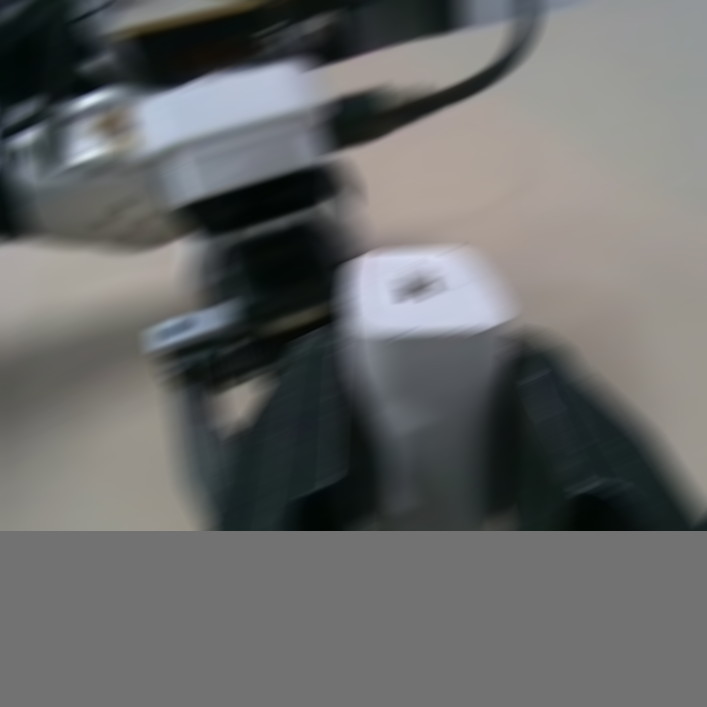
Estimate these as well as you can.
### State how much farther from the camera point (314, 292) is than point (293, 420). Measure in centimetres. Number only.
10.4

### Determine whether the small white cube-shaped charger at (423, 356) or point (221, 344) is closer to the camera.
small white cube-shaped charger at (423, 356)

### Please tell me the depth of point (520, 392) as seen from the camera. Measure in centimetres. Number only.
7.2

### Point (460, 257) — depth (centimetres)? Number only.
9.2

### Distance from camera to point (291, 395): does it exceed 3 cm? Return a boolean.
True

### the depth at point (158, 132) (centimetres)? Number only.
12.6

